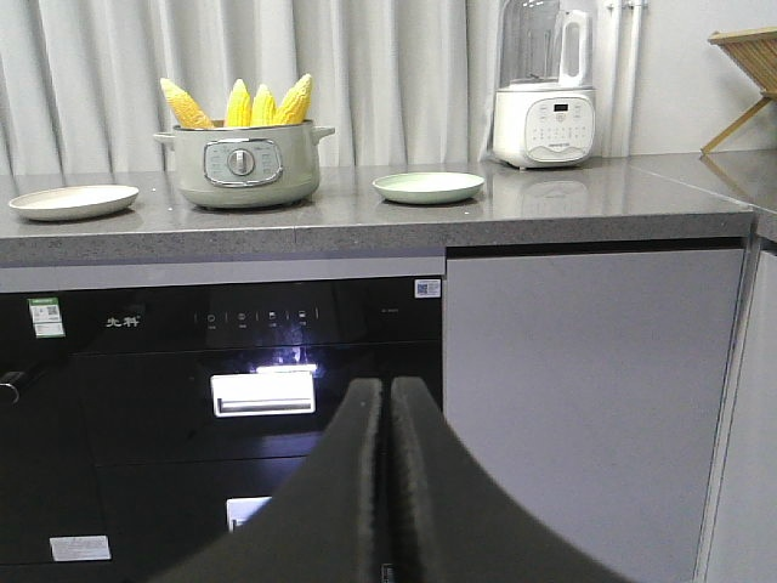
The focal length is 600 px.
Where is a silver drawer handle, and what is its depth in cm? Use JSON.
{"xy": [261, 392], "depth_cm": 98.1}
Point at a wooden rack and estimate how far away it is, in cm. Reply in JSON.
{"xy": [746, 60], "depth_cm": 132.5}
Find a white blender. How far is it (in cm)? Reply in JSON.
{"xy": [544, 91], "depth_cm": 125.4}
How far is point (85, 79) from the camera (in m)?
1.416
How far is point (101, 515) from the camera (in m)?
1.043
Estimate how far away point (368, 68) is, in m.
1.430
